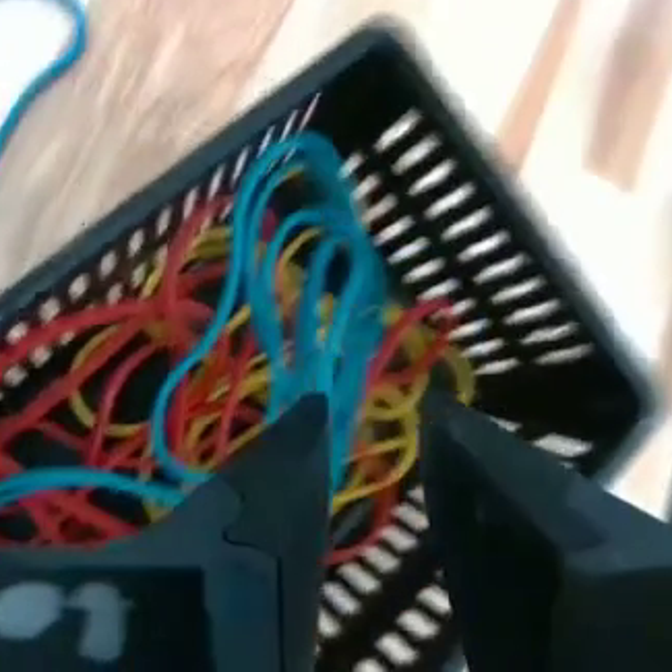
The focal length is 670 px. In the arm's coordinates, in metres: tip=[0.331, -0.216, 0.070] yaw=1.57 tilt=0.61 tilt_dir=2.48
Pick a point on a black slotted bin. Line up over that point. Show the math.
Black slotted bin: at (524, 321)
Spot straight below the gripper: (266, 412)
Offset right in the image ≈ 0.059 m
Offset up in the image ≈ 0.022 m
Image right, in the arm's axes = (cos(yaw), sin(yaw)) = (cos(1.57), sin(1.57)) = (0.001, 1.000)
Image up, in the arm's axes = (-sin(yaw), cos(yaw)) = (-1.000, 0.001)
Move = offset right × image right + offset up × image up = 0.059 × (0.001, 1.000) + 0.022 × (-1.000, 0.001) = (-0.022, 0.059) m
New position = tip + move = (0.331, -0.216) + (-0.022, 0.059) = (0.309, -0.157) m
Distance to move = √((-0.022)² + 0.059²) = 0.063 m
Lined up already (within 0.02 m)? 0.063 ≥ 0.02, so no
